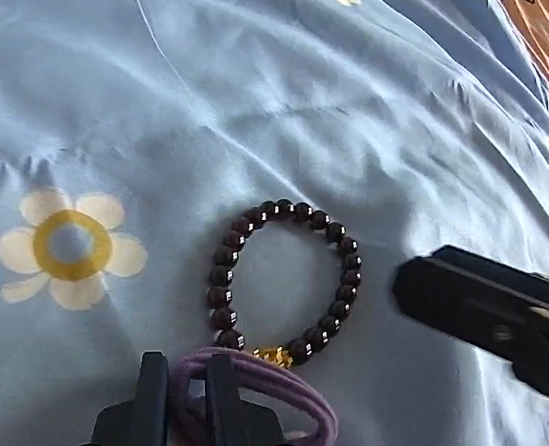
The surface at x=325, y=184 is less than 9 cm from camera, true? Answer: No
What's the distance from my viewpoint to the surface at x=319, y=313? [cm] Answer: 15.8 cm
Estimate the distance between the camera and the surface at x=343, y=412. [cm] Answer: 13.4 cm
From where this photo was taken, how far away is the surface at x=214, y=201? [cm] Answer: 16.8 cm
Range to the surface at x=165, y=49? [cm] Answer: 20.5 cm
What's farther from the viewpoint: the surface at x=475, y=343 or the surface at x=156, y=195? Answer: The surface at x=156, y=195
